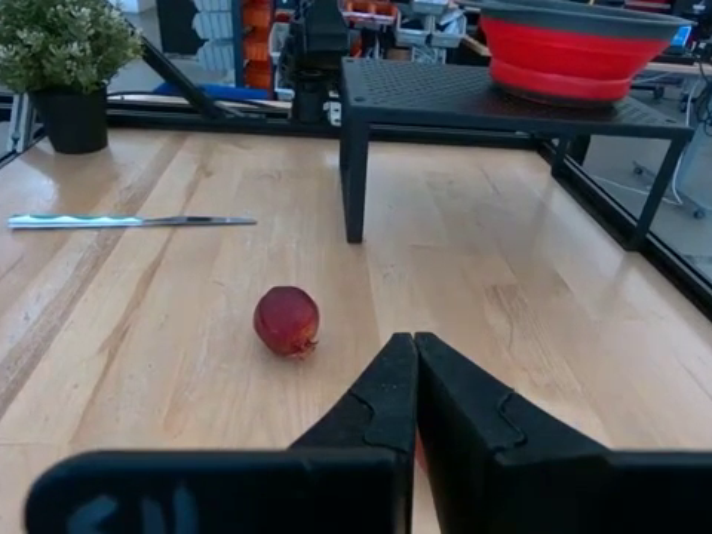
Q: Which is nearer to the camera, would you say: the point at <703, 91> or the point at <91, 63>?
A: the point at <91, 63>
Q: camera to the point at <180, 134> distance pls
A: about 0.705 meters
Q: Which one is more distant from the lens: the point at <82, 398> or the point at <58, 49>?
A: the point at <58, 49>
